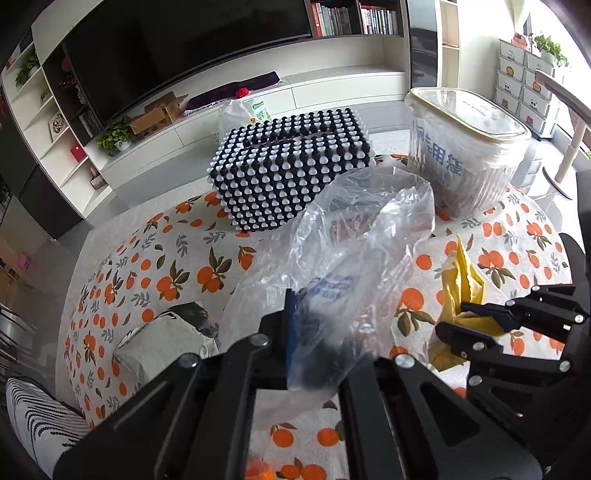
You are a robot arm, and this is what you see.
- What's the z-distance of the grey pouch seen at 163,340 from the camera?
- 20.2 cm.
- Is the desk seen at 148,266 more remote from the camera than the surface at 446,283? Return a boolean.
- True
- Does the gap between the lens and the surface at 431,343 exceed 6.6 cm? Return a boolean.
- True
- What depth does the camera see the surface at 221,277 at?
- 27.7 cm.
